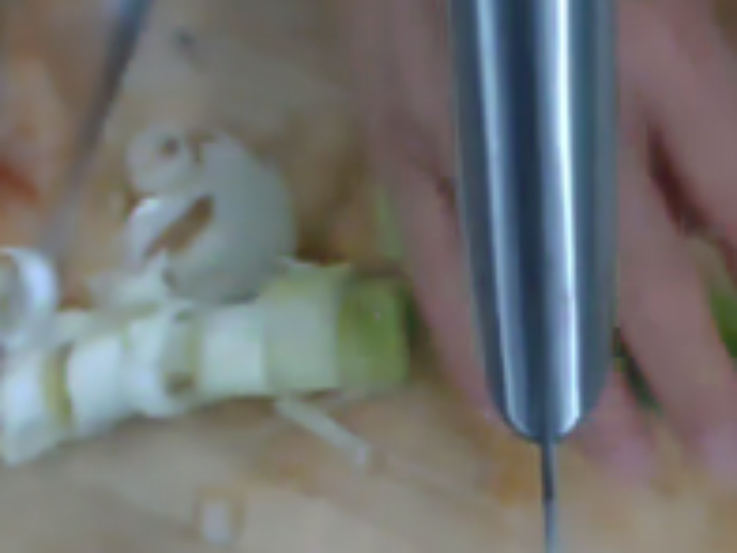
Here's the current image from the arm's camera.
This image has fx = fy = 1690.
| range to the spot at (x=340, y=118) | 442 millimeters |
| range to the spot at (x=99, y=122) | 478 millimeters |
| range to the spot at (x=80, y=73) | 480 millimeters |
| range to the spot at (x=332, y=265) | 439 millimeters |
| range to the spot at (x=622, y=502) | 417 millimeters |
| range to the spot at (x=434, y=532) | 429 millimeters |
